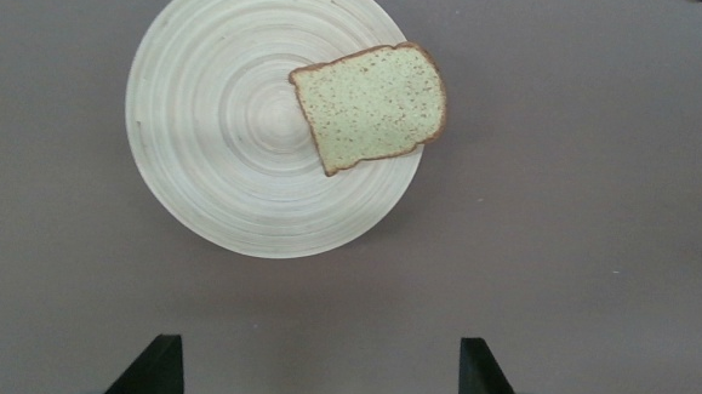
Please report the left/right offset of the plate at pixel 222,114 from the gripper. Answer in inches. Left 5.0 in
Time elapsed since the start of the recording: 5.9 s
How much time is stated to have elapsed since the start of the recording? 5.9 seconds
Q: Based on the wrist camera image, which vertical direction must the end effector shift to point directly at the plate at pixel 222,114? Up
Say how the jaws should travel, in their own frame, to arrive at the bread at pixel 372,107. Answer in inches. Right 1.2 in, up 3.8 in and forward 12.4 in
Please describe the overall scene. A slice of bread with a brown crust rests on a pale round plate with a pattern of concentric rings, extending slightly past its right edge. The plate sits on a plain greyish-brown surface. Two dark gripper fingertips are visible along the bottom edge of the view.
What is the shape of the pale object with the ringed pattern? The object is circular.
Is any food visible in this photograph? Yes, a slice of bread is visible.
